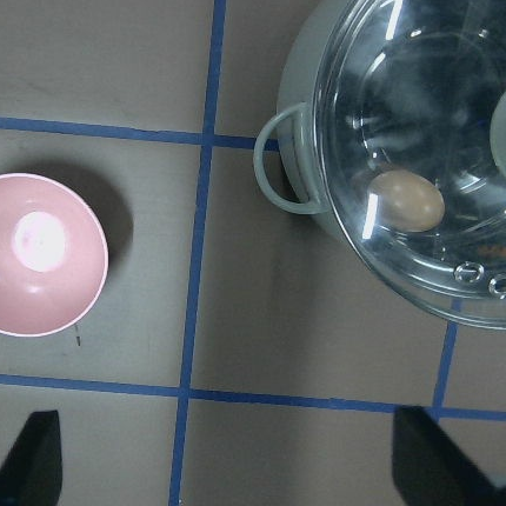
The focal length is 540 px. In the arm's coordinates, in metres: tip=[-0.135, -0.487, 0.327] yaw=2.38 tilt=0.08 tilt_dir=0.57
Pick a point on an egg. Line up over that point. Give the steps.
Egg: at (406, 199)
Going straight down, the gripper lands at: (200, 222)
Offset right in the image ≈ 0.150 m
Offset up in the image ≈ 0.030 m
Image right, in the arm's axes = (cos(yaw), sin(yaw)) = (cos(2.38), sin(2.38)) = (-0.724, 0.690)
Image up, in the arm's axes = (-sin(yaw), cos(yaw)) = (-0.690, -0.724)
Move = offset right * image right + offset up * image up = 0.150 * (-0.724, 0.690) + 0.030 * (-0.690, -0.724) = (-0.129, 0.082) m
Goal = tip + move = (-0.135, -0.487) + (-0.129, 0.082) = (-0.264, -0.405) m
Length of the move = sqrt((-0.129)^2 + 0.082^2) = 0.153 m
Already lined up (within 0.02 m)? 0.153 >= 0.02, so no
